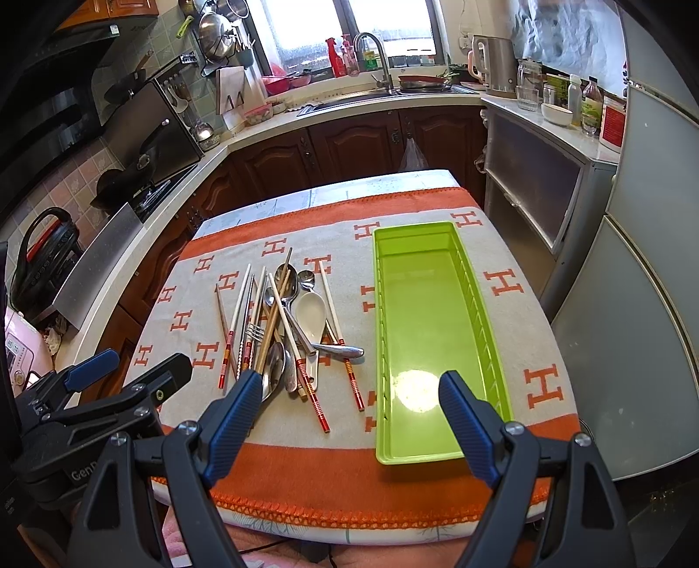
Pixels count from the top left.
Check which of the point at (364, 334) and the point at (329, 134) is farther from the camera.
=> the point at (329, 134)
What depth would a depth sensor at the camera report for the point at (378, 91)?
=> 106.9 cm
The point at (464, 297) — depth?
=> 31.6 cm
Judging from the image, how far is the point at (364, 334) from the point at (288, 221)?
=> 32.0 cm
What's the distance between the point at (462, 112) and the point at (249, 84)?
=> 108.6 cm
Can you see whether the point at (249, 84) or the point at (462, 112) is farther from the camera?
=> the point at (249, 84)
